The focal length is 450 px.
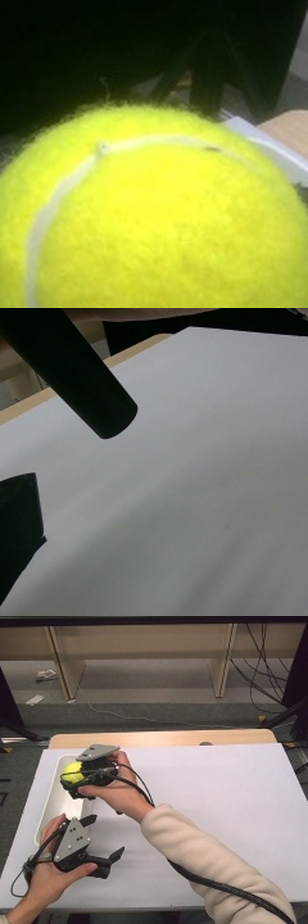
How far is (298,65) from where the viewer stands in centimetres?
198.4

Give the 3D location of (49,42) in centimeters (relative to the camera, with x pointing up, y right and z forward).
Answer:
(28.6, -27.2, 115.5)

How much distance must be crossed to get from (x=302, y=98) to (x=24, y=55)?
108.7cm

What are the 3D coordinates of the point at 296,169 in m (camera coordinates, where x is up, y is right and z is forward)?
(-0.008, 0.071, 0.240)

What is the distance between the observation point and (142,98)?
158.2 cm

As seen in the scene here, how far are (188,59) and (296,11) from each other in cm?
33.1

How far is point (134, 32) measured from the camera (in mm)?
1298

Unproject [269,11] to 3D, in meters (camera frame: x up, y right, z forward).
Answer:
(0.386, 0.307, 1.309)

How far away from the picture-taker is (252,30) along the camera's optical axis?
1.376 m

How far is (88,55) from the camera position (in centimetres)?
125.0

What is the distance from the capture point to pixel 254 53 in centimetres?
141.5

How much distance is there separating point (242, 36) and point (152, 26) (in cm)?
27.6

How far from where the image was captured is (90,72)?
4.244ft

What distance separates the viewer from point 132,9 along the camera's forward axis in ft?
4.069

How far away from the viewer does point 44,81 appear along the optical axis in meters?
1.221

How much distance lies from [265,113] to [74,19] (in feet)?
2.142
